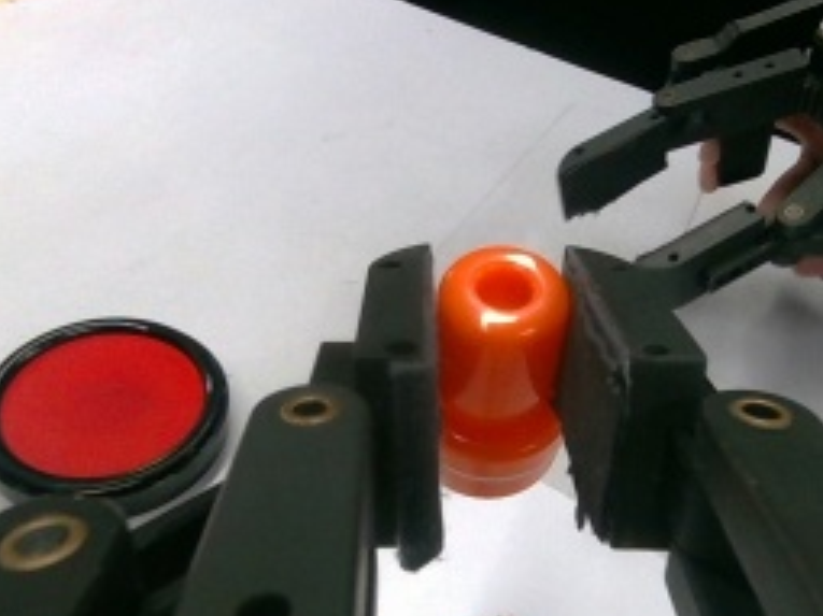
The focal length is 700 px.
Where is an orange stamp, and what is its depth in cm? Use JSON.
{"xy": [501, 372], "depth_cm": 10.4}
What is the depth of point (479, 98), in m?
0.41
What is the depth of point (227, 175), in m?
0.31
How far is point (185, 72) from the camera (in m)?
0.36
